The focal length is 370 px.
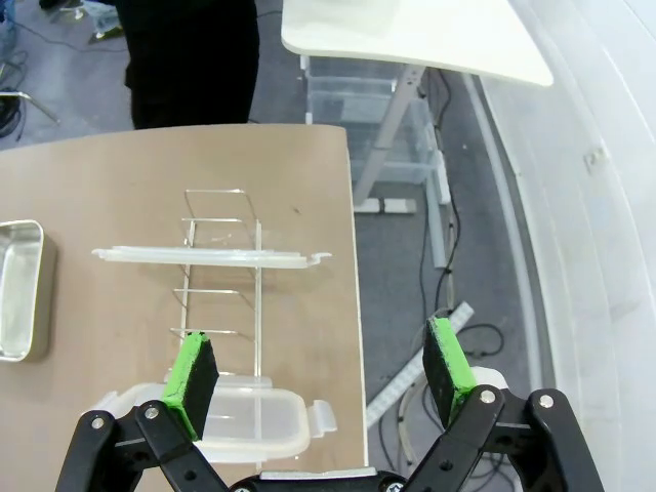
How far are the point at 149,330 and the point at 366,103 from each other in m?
1.392

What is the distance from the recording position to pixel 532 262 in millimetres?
1482

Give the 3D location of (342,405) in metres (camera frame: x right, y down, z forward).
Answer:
(0.017, 0.177, 0.409)

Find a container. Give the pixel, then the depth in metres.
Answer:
(18,292), 0.401 metres

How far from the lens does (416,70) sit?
0.761 metres

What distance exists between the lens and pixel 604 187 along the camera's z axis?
3.330ft

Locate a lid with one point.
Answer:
(210,257)

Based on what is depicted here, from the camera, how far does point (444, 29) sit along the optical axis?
25.96 inches

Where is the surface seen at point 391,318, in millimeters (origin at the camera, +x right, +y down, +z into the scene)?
(236, 246, 1383)

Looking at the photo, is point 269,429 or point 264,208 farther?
point 264,208

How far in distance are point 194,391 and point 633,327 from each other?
128.4 centimetres

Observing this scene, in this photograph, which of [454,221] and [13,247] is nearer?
[13,247]

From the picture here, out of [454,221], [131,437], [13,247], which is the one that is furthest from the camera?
[454,221]

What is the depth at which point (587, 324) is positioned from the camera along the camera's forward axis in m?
1.109

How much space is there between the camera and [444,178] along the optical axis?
1526 mm

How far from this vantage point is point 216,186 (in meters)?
0.484

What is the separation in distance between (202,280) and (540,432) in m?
0.419

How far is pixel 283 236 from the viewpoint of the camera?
470 millimetres

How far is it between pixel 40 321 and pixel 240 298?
272mm
